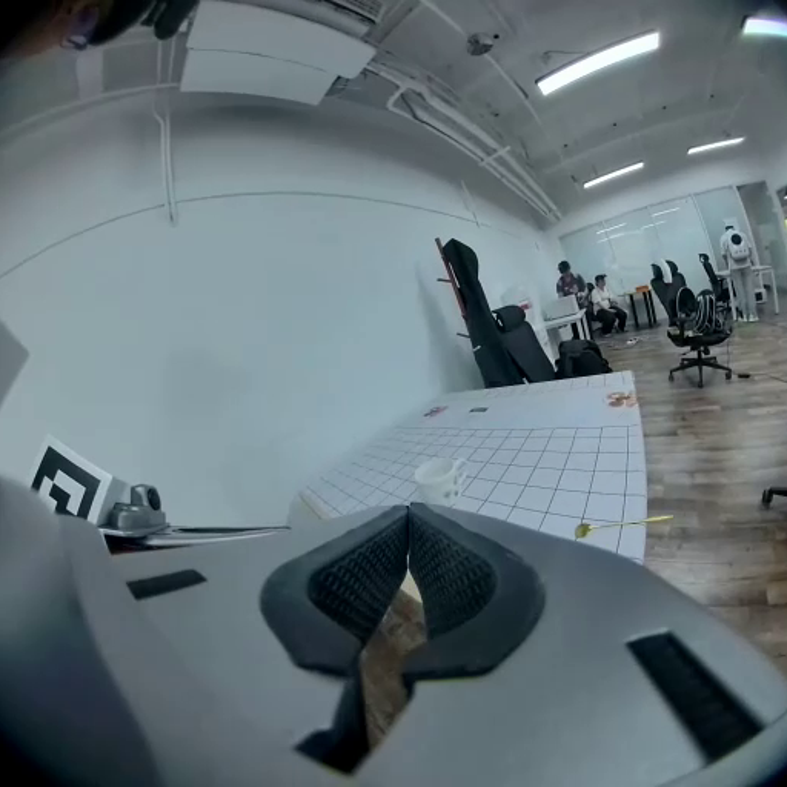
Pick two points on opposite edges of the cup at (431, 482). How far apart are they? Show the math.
Physical size ≈ 10.4 cm
Endpoints: (415, 482), (461, 482)
Size in the image = 461 − 415 = 46 px
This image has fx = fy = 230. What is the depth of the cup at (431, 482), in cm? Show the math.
Distance from the camera = focal length × physical size ÷ size in the image = 230 × 10.4 ÷ 46 = 52.0 cm
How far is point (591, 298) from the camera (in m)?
3.878
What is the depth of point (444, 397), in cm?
139.2
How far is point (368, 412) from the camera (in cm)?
113.7
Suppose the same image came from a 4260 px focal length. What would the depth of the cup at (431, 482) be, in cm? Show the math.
Distance from the camera = focal length × physical size ÷ size in the image = 4260 × 10.4 ÷ 46 = 963.1 cm
